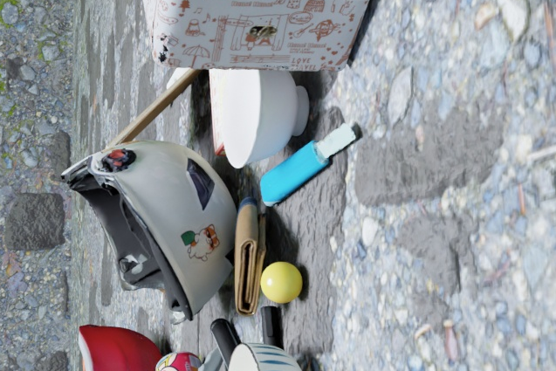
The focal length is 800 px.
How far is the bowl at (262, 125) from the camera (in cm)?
78.9
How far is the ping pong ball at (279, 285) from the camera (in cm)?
77.8
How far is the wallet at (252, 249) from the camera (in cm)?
84.2
